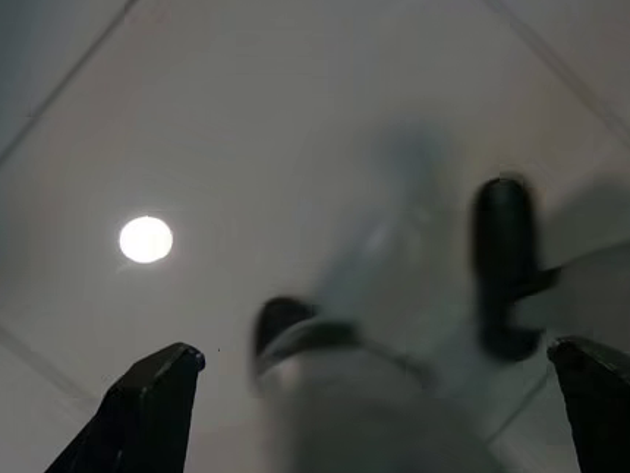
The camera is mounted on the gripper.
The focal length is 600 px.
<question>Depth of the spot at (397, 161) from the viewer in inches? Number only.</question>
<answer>24.7</answer>
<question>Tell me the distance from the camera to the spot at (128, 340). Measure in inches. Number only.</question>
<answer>24.3</answer>
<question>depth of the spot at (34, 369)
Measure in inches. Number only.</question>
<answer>23.9</answer>
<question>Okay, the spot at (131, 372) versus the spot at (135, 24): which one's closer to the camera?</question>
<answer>spot at (131, 372)</answer>
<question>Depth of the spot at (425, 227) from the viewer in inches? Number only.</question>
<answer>25.0</answer>
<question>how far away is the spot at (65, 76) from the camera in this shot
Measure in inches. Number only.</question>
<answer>23.7</answer>
